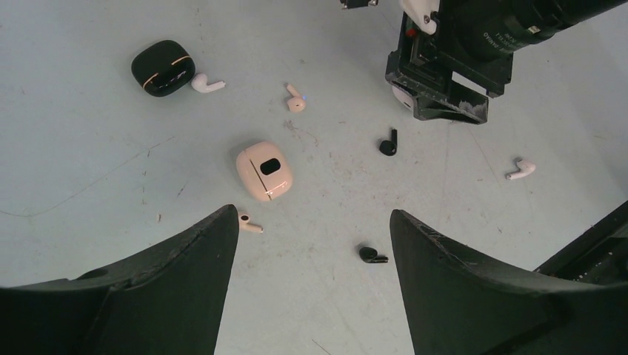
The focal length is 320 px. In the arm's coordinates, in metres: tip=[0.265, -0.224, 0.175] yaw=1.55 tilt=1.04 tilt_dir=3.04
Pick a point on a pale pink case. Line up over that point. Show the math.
Pale pink case: at (264, 171)
Where the gripper would land: (290, 221)
Gap right in the picture ≈ -0.025 m
Gap up in the picture ≈ 0.045 m
Picture right, in the arm's axes = (cos(yaw), sin(yaw)) = (cos(1.55), sin(1.55)) = (0.021, 1.000)
Picture up, in the arm's axes = (-sin(yaw), cos(yaw)) = (-1.000, 0.021)
Move = gap right × picture right + gap up × picture up = -0.025 × (0.021, 1.000) + 0.045 × (-1.000, 0.021) = (-0.046, -0.024) m
New position = tip + move = (0.265, -0.224) + (-0.046, -0.024) = (0.219, -0.248) m
Length of the move = √((-0.046)² + (-0.024)²) = 0.052 m
Already lined up (within 0.02 m)? 0.052 ≥ 0.02, so no
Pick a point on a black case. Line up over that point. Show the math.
Black case: at (163, 68)
Where the gripper would land: (290, 221)
Gap right in the picture ≈ -0.120 m
Gap up in the picture ≈ 0.139 m
Picture right, in the arm's axes = (cos(yaw), sin(yaw)) = (cos(1.55), sin(1.55)) = (0.021, 1.000)
Picture up, in the arm's axes = (-sin(yaw), cos(yaw)) = (-1.000, 0.021)
Move = gap right × picture right + gap up × picture up = -0.120 × (0.021, 1.000) + 0.139 × (-1.000, 0.021) = (-0.142, -0.117) m
New position = tip + move = (0.265, -0.224) + (-0.142, -0.117) = (0.123, -0.341) m
Length of the move = √((-0.142)² + (-0.117)²) = 0.184 m
Already lined up (within 0.02 m)? 0.184 ≥ 0.02, so no
